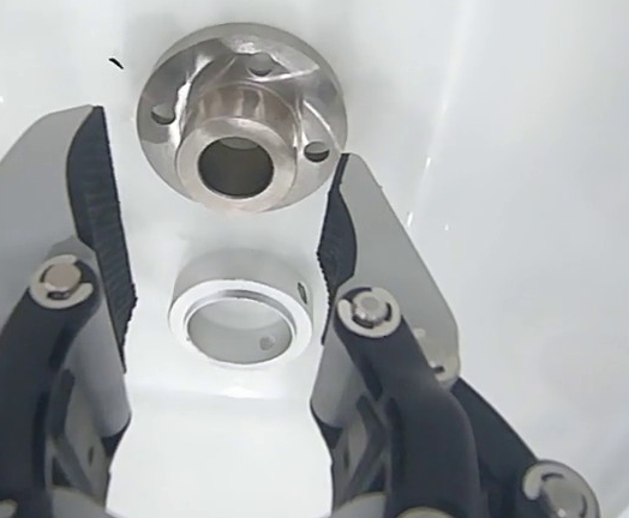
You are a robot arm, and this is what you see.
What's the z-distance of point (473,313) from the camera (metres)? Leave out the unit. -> 0.216
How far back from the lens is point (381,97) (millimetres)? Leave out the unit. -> 154
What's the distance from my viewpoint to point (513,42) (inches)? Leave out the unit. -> 5.7
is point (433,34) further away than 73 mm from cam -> Yes
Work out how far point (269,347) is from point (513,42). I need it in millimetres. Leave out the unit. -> 129
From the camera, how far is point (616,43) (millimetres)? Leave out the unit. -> 146
